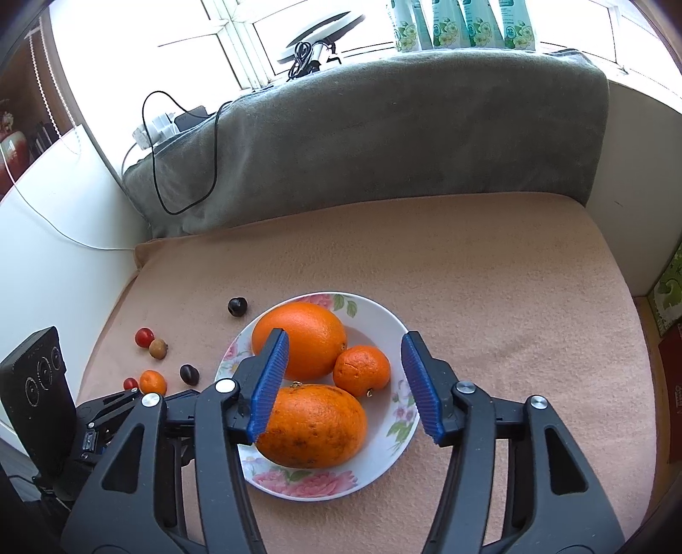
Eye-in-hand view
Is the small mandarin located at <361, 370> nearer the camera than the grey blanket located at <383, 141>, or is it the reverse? The small mandarin.
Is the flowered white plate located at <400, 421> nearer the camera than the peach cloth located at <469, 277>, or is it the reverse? The flowered white plate.
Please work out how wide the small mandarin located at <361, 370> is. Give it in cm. 4.1 cm.
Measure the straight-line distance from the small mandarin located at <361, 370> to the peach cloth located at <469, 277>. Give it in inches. 5.6 in.
